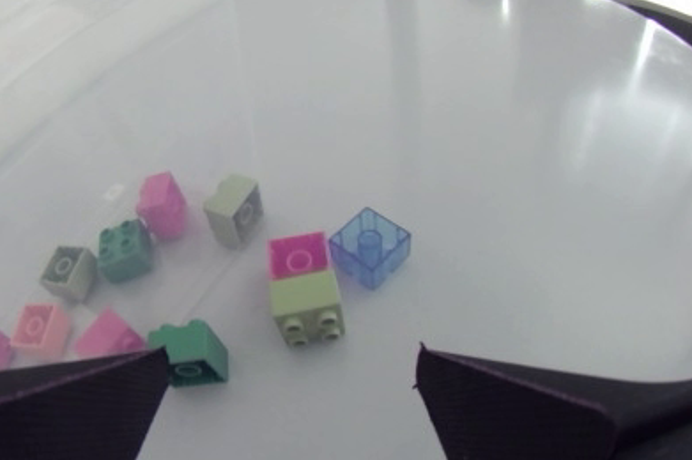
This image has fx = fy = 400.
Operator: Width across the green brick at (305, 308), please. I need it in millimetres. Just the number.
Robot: 30
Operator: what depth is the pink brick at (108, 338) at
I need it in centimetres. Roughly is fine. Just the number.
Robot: 17
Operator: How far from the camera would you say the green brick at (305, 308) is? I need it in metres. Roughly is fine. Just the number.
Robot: 0.18
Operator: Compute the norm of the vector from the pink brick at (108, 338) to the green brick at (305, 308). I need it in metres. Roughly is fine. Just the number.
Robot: 0.09
